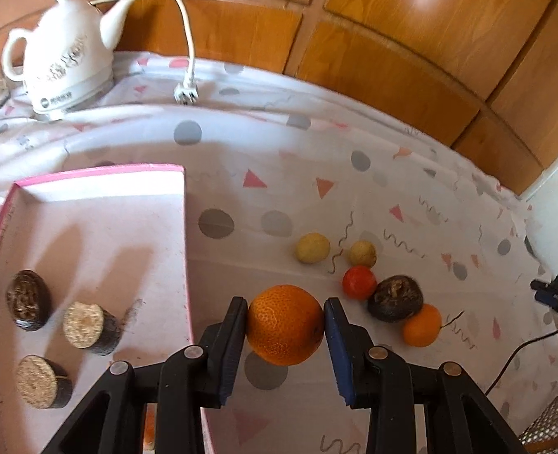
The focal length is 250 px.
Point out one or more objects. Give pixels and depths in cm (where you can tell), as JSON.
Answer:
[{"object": "patterned tablecloth", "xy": [286, 180], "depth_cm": 26.1}, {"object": "white electric kettle", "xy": [64, 60]}, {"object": "small orange", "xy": [421, 325], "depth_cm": 17.5}, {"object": "pink-rimmed box", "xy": [100, 174], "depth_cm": 17.1}]

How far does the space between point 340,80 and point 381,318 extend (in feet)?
1.205

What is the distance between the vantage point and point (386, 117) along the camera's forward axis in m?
0.397

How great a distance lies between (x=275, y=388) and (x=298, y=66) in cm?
42.8

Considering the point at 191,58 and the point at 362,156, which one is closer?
the point at 191,58

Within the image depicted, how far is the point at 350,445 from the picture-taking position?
5.03 inches

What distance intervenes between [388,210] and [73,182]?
337mm

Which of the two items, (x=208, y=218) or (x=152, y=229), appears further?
(x=208, y=218)

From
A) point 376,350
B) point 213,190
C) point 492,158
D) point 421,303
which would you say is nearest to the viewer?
point 376,350

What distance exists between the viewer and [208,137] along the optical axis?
25.4 cm

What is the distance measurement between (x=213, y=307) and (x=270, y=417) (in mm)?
86

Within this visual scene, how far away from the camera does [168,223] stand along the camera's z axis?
0.619ft

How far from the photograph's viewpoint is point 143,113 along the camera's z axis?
0.752 feet

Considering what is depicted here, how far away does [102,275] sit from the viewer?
5.91 inches

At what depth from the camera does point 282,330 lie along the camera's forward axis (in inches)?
3.83

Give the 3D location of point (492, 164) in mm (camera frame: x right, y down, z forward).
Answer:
(525, -161, 448)

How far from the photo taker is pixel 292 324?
99 mm

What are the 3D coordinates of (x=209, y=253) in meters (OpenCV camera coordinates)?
(-0.053, 0.020, 0.188)
